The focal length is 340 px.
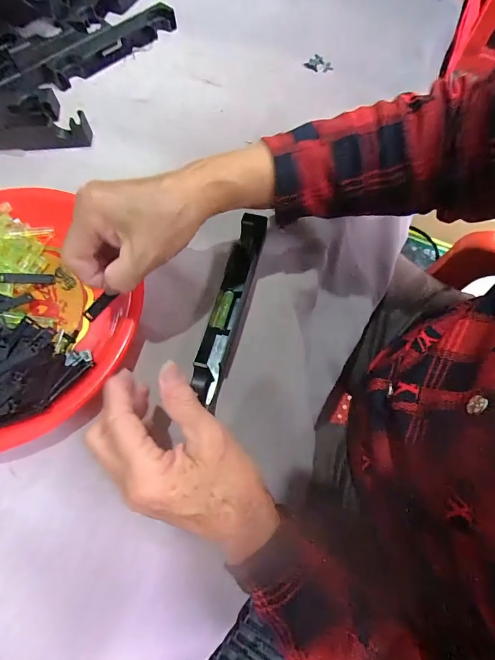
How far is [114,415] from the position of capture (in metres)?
0.206

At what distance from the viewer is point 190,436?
0.211 metres

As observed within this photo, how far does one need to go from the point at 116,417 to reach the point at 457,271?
44.3 centimetres

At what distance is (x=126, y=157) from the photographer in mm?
417

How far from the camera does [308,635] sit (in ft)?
0.667

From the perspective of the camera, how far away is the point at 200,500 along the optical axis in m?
0.195

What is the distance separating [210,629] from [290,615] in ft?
0.475

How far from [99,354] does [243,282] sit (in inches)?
5.82

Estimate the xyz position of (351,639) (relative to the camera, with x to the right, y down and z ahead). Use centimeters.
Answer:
(6.0, 17.9, 19.8)

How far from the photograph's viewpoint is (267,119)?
0.445 meters

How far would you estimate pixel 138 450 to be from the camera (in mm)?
198

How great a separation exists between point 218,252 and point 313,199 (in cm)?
11.5

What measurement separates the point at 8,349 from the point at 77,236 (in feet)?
0.400

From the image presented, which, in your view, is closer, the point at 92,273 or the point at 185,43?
the point at 92,273

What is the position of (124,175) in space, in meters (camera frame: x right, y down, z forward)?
(-0.151, -0.190, 0.424)

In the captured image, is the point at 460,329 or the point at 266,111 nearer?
the point at 460,329

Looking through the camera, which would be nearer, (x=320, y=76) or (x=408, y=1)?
(x=320, y=76)

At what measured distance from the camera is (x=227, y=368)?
0.314 metres

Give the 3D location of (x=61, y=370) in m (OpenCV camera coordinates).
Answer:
(-0.160, 0.035, 0.296)

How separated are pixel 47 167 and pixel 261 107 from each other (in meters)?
0.278

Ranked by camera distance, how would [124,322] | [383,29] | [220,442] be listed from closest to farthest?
[220,442] < [124,322] < [383,29]

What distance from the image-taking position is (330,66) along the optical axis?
0.471 metres

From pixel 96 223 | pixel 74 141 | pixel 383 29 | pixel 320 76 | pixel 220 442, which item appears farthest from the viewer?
pixel 383 29
